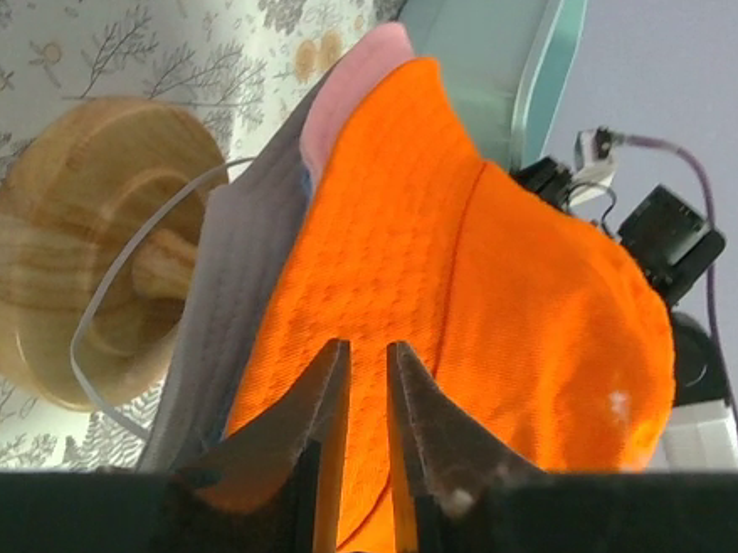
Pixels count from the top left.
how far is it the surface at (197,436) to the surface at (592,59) The distance is about 31.7 in.
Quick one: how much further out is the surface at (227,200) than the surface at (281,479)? Something like 5.7 in.
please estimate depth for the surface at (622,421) It's roughly 7.7 in from the lens.
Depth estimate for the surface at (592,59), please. The camera is 33.1 in from the surface at (592,59).
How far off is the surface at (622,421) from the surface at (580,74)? Best guess: 29.5 in.
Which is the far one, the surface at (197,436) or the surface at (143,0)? The more distant is the surface at (143,0).
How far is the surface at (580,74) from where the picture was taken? The depth is 33.4 in.
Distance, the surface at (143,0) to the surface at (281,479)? ~11.4 in
